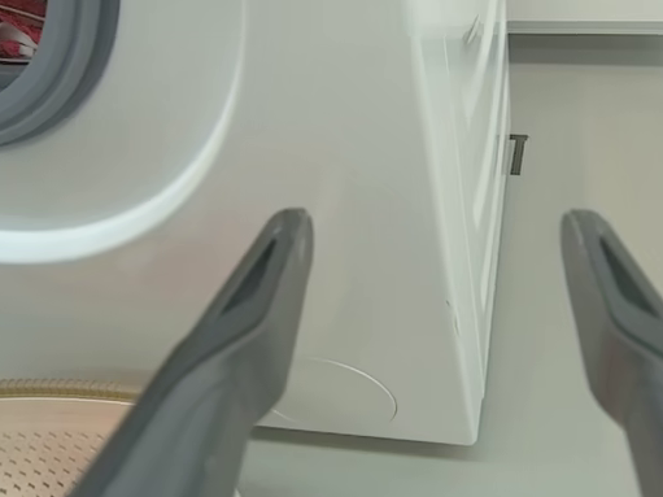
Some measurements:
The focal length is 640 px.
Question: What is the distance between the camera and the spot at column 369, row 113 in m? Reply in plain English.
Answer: 0.270 metres.

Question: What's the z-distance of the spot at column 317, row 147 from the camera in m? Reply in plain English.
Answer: That's 0.292 metres.

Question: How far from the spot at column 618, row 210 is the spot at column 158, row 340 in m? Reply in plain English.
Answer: They're about 0.462 metres apart.

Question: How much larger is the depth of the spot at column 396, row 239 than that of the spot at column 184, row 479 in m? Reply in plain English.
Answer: It's 0.261 metres deeper.

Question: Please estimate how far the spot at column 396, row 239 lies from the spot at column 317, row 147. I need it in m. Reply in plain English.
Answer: Looks like 0.067 metres.

